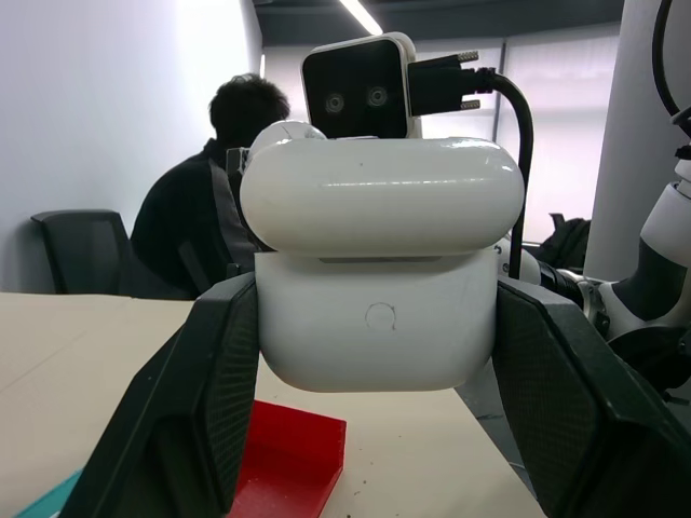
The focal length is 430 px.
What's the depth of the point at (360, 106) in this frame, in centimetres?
18.0
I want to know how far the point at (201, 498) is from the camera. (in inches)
2.6
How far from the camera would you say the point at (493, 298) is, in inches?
3.5
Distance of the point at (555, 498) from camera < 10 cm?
yes
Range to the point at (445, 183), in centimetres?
7.4
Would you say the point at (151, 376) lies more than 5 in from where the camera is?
no
